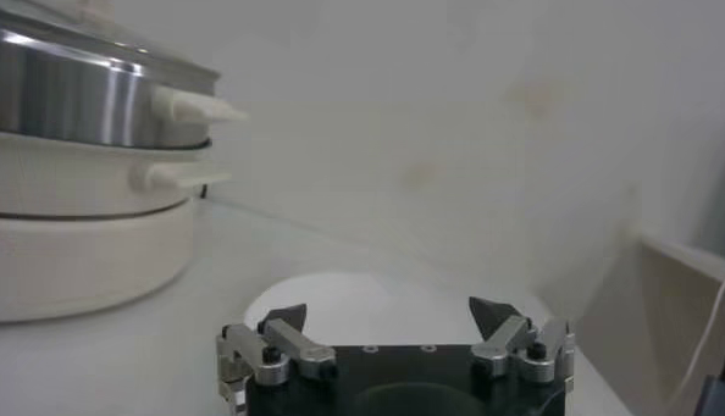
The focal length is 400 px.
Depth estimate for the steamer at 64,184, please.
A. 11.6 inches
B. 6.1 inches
A
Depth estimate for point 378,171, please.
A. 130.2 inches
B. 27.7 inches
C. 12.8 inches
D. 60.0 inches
B
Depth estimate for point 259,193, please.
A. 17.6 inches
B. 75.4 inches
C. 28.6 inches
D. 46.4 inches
C
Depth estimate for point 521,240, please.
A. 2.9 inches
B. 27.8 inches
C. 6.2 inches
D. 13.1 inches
B
